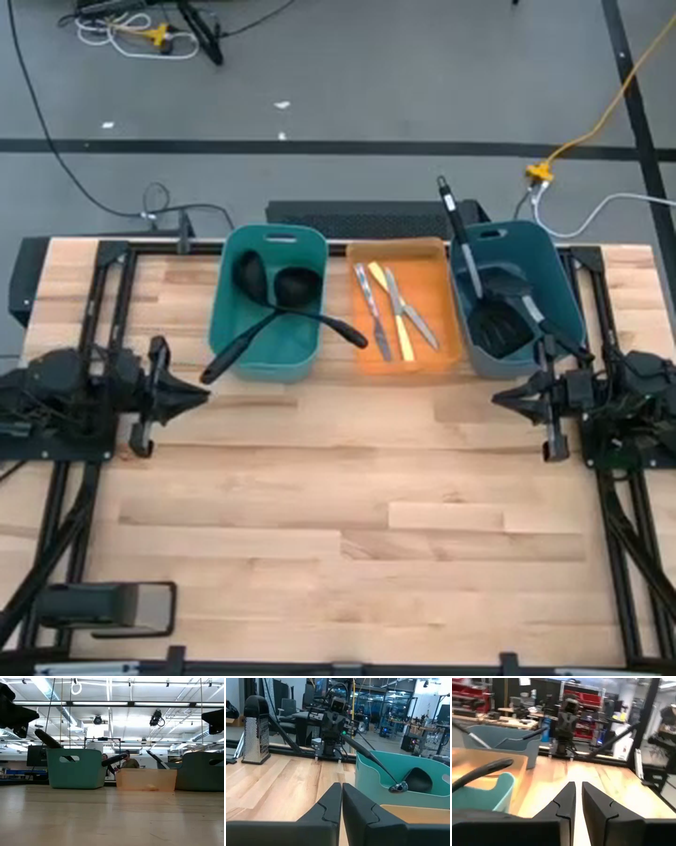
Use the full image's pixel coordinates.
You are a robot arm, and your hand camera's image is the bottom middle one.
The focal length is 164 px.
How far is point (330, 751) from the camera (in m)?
0.760
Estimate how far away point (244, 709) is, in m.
0.559
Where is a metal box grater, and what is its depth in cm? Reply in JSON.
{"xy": [258, 729], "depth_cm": 58.7}
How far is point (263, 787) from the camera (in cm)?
46.8
